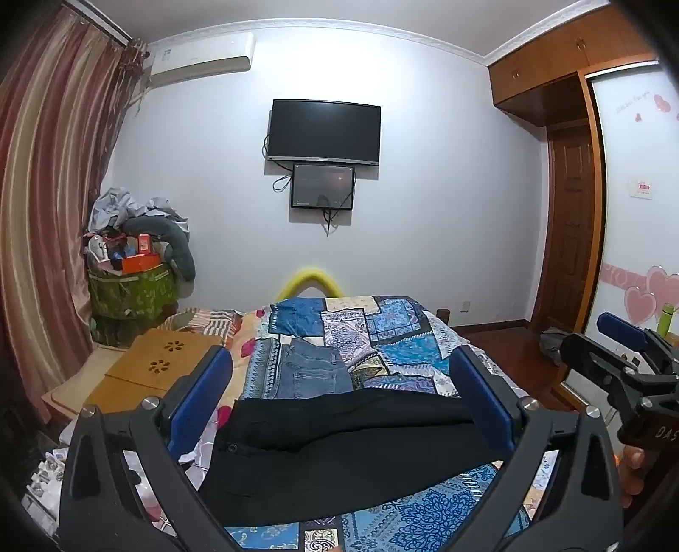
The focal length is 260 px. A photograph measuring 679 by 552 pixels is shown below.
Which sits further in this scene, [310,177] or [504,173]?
[504,173]

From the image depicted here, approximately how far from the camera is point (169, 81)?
4.232 ft

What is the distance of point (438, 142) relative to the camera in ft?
5.615

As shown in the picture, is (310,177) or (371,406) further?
(310,177)

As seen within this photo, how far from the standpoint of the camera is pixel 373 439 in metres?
0.374

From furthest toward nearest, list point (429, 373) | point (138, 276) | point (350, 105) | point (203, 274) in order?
1. point (203, 274)
2. point (350, 105)
3. point (138, 276)
4. point (429, 373)

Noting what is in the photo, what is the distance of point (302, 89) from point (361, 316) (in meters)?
1.585

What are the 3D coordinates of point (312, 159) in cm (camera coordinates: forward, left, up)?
(157.3, 18.6, 74.3)

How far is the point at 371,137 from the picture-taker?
62.44 inches

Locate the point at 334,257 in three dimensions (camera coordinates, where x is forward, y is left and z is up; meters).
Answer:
(1.824, 0.047, 0.122)

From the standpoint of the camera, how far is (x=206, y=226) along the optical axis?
5.408ft

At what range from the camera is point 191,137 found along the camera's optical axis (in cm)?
146.9

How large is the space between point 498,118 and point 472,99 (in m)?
0.307

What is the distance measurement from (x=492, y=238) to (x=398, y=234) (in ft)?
2.946

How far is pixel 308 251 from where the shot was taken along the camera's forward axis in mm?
1790

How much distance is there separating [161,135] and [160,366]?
1.737m

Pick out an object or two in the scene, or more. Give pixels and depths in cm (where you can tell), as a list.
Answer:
- wardrobe [628,212]
- wooden lap table [165,361]: 68.1 cm
- patchwork bedspread [394,339]: 92.5 cm

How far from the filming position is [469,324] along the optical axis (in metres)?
2.145
